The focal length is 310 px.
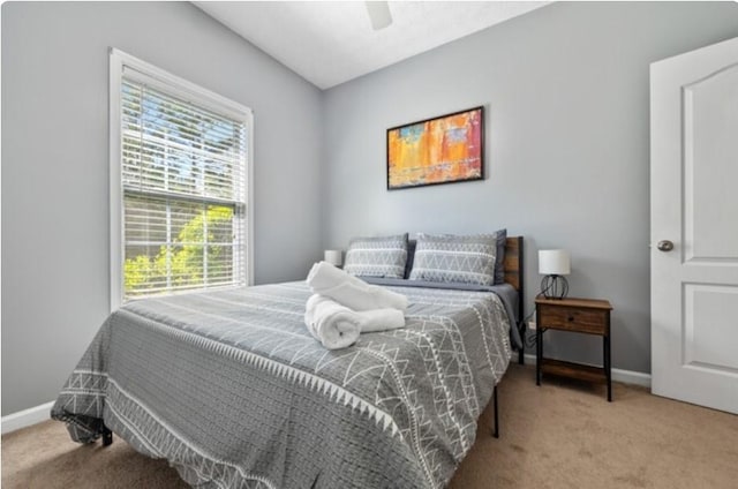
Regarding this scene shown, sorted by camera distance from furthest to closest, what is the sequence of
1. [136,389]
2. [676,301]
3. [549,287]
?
[549,287], [676,301], [136,389]

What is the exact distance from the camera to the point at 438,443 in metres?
0.86

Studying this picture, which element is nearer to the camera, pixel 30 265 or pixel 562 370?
pixel 30 265

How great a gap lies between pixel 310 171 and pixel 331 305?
2.79 m

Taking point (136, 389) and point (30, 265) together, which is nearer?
point (136, 389)

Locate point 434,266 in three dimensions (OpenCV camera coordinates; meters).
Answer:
(0.51, 0.18, 2.39)

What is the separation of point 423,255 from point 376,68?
6.97 feet

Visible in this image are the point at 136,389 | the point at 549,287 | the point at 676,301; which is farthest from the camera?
the point at 549,287

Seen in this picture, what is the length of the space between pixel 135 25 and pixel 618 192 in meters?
3.55

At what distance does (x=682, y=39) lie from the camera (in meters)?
1.98

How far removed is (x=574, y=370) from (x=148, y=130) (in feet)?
11.1

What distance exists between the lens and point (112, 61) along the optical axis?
1.98 m

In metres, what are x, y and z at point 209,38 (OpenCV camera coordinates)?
(-1.32, -1.70, 2.54)

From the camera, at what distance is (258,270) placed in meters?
2.95

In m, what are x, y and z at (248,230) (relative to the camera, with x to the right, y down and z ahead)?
(-1.12, -0.13, 2.84)

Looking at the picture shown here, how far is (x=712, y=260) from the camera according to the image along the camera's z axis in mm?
1787

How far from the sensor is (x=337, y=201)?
11.7 ft

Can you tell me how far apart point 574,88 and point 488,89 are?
25.3 inches

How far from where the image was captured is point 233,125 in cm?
276

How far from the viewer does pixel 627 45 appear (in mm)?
2133

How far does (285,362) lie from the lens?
85 cm

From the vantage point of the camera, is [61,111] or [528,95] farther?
[528,95]

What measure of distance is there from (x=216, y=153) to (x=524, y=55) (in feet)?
8.80
